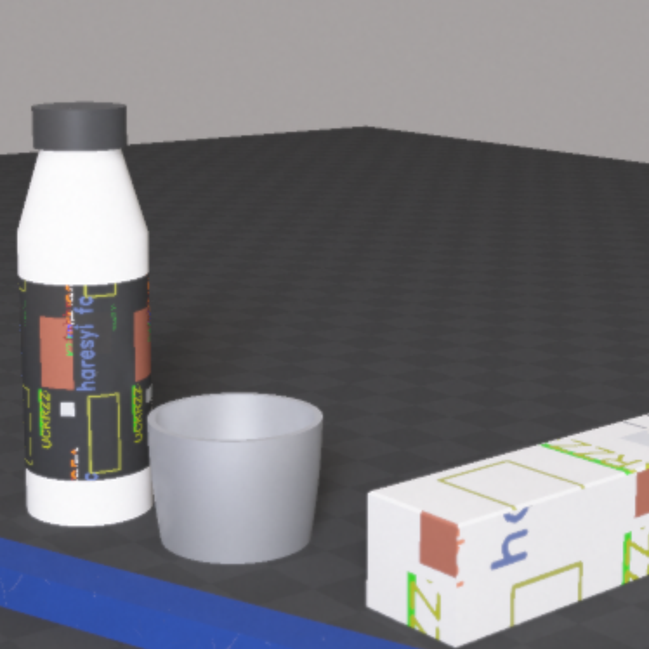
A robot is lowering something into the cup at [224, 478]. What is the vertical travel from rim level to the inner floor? 0.032 m
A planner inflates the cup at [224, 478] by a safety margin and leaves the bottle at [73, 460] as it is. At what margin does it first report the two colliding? 0.011 m
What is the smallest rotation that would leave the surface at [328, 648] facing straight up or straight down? 1°
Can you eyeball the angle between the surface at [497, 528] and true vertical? 0°
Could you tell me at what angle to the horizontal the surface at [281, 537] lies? 82°
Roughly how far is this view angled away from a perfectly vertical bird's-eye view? 77°
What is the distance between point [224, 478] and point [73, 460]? 0.063 m
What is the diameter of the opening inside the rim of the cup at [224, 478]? 0.050 m
